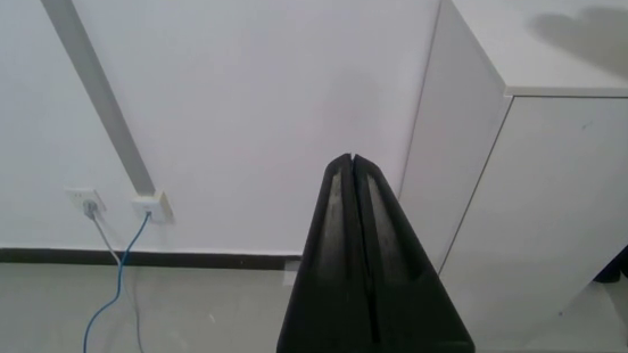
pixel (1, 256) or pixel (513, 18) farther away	pixel (1, 256)
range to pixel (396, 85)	70.3 centimeters
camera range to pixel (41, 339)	104.1 centimeters
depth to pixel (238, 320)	106.1 centimeters
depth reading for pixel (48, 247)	114.4 centimeters
